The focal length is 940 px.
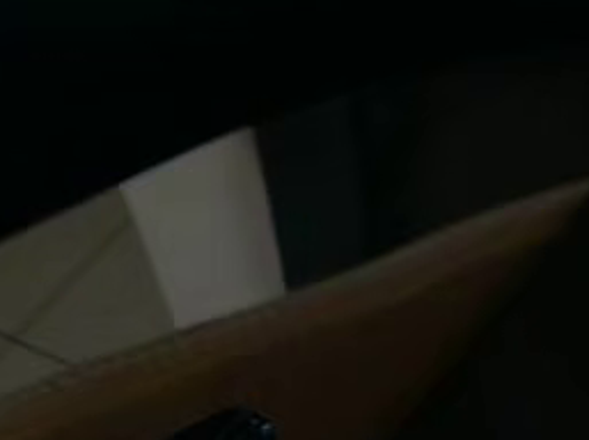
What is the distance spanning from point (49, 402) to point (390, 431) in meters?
0.118

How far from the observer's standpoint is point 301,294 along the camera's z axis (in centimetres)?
31.3

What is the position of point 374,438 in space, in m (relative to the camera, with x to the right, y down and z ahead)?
(0.029, 0.080, 0.341)

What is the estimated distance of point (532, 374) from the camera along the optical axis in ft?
0.919

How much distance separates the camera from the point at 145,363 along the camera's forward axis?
0.305 meters

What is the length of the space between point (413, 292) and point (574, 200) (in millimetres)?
65

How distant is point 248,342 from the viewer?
12.04 inches

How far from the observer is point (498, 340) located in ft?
0.986

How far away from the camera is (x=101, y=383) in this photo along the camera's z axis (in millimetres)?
303

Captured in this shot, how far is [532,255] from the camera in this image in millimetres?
319

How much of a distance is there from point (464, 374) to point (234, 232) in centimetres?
42.6

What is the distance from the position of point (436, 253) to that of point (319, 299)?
0.043 metres

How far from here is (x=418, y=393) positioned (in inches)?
13.16

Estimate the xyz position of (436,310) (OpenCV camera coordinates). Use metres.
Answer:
(0.048, 0.031, 0.316)

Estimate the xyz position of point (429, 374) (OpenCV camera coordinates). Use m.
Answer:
(0.048, 0.055, 0.331)

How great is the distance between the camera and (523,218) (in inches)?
12.71

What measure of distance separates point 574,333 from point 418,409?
67mm
